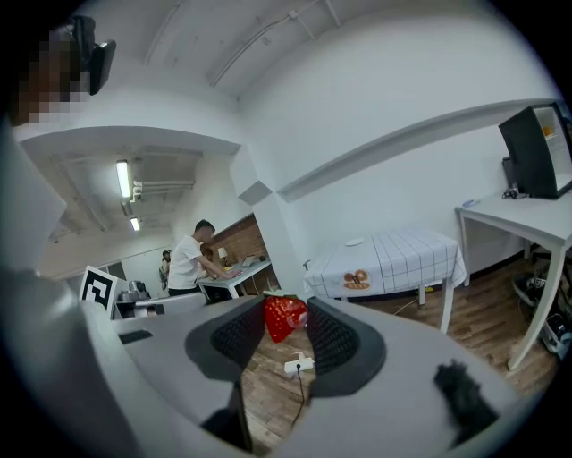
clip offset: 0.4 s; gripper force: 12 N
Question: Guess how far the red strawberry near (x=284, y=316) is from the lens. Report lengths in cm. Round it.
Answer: approximately 10 centimetres

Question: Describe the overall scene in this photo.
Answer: A wide-angle view shows a white-walled room with a wood-look floor, where a gripper in the foreground holds a red object. A table with a white checked cloth stands by the wall, and a white table with a dark box-like item is at the right. On the left, someone in a white top leans over a desk.

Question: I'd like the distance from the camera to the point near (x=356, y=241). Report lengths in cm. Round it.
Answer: approximately 102 centimetres

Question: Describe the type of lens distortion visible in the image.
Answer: Strong fisheye distortion with dark corners.

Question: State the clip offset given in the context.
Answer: 0.4 s

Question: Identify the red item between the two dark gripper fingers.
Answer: It looks like a strawberry, possibly a toy one.

